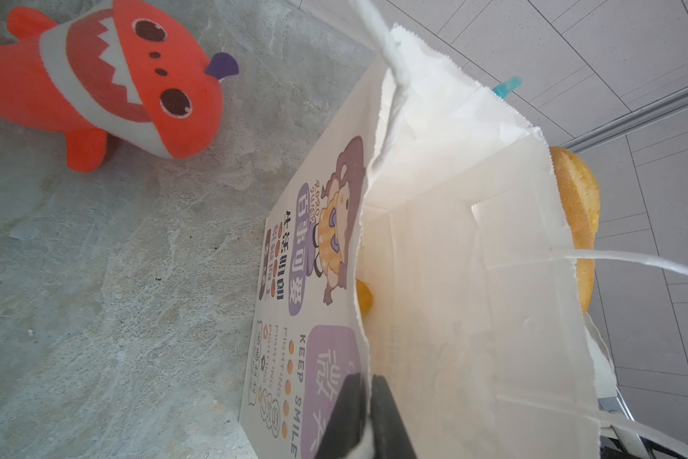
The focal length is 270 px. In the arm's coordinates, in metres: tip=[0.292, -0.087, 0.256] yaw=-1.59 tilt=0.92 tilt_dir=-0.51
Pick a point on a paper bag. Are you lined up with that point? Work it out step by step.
Paper bag: at (471, 333)
Spot straight below the gripper: (308, 366)
Gap right in the image ≈ 0.124 m
Gap up in the image ≈ 0.011 m
Image right, in the arm's axes = (cos(yaw), sin(yaw)) = (cos(-1.59), sin(-1.59)) = (-0.019, -1.000)
Image up, in the arm's axes = (-sin(yaw), cos(yaw)) = (1.000, -0.019)
Move = gap right * image right + gap up * image up = 0.124 * (-0.019, -1.000) + 0.011 * (1.000, -0.019) = (0.009, -0.124) m
Goal = tip + move = (0.292, -0.087) + (0.009, -0.124) = (0.301, -0.211) m
Distance to move = sqrt(0.009^2 + (-0.124)^2) = 0.124 m
Lined up (within 0.02 m)? 0.124 >= 0.02, so no
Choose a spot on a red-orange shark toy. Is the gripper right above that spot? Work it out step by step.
Red-orange shark toy: at (115, 71)
Spot straight below the gripper: (308, 366)
Gap right in the image ≈ -0.131 m
Gap up in the image ≈ 0.197 m
Image right, in the arm's axes = (cos(yaw), sin(yaw)) = (cos(-1.59), sin(-1.59)) = (-0.019, -1.000)
Image up, in the arm's axes = (-sin(yaw), cos(yaw)) = (1.000, -0.019)
Move = gap right * image right + gap up * image up = -0.131 * (-0.019, -1.000) + 0.197 * (1.000, -0.019) = (0.199, 0.127) m
Goal = tip + move = (0.292, -0.087) + (0.199, 0.127) = (0.491, 0.040) m
Distance to move = sqrt(0.199^2 + 0.127^2) = 0.236 m
Lined up (within 0.02 m)? 0.236 >= 0.02, so no
